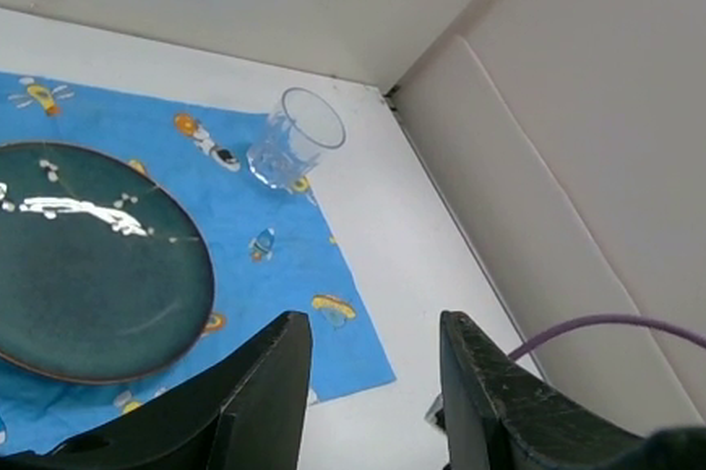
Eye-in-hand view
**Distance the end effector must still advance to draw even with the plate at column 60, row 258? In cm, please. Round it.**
23

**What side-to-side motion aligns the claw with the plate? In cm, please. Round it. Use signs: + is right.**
-25

